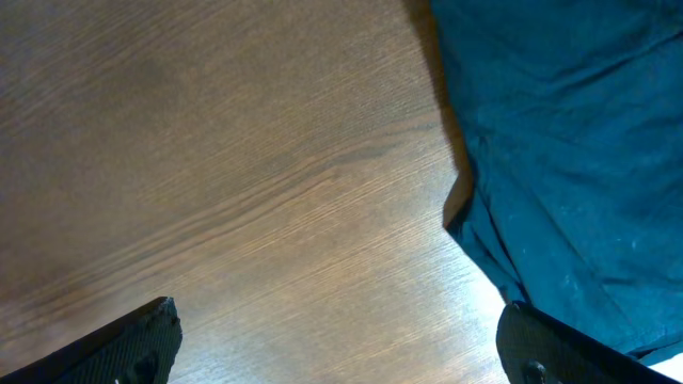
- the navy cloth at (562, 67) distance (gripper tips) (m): 0.274
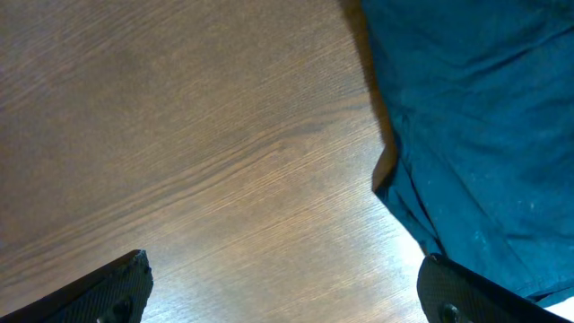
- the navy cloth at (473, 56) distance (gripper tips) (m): 0.274
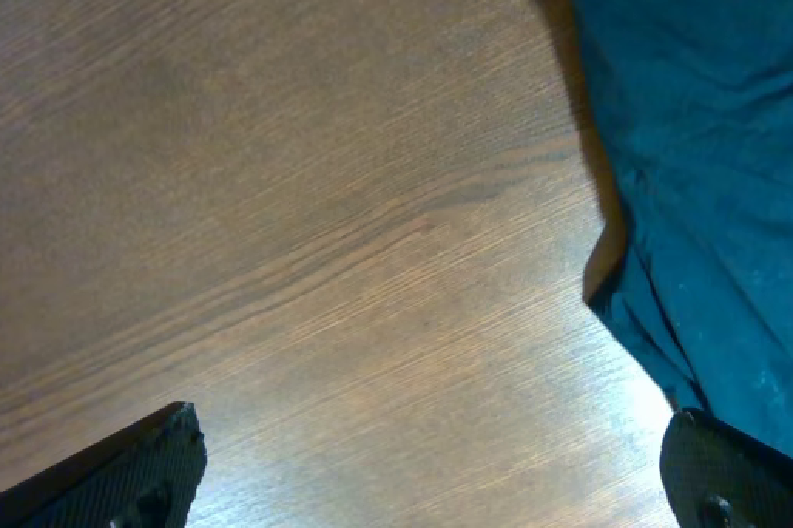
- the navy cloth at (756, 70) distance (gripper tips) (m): 0.274
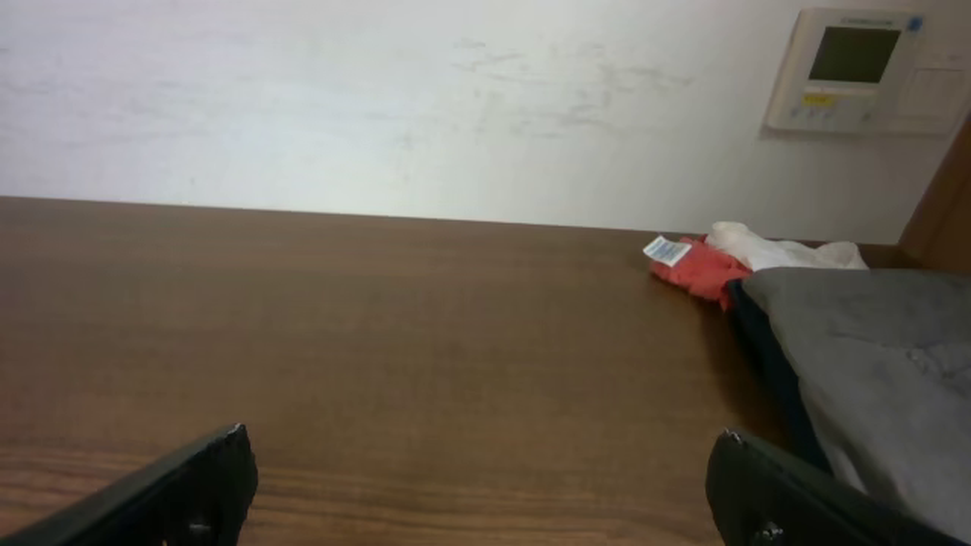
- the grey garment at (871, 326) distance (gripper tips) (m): 0.400
